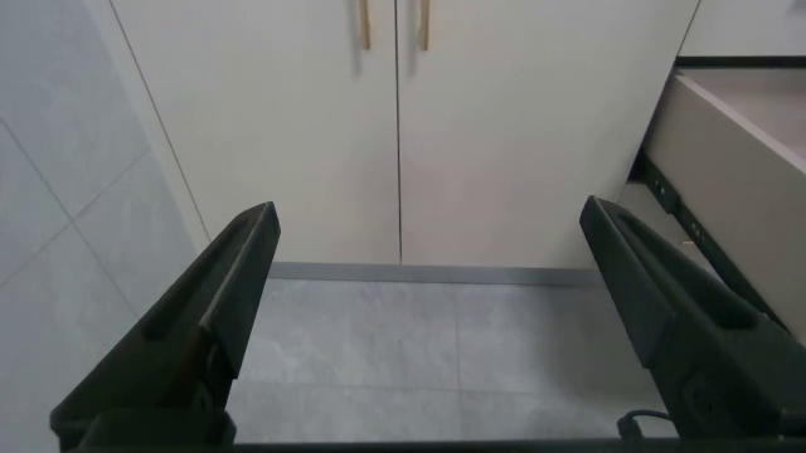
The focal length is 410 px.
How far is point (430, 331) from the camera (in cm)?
93.2
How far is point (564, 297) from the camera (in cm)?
99.3
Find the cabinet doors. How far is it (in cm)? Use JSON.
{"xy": [504, 113], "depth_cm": 66.9}
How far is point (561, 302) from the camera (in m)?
0.979
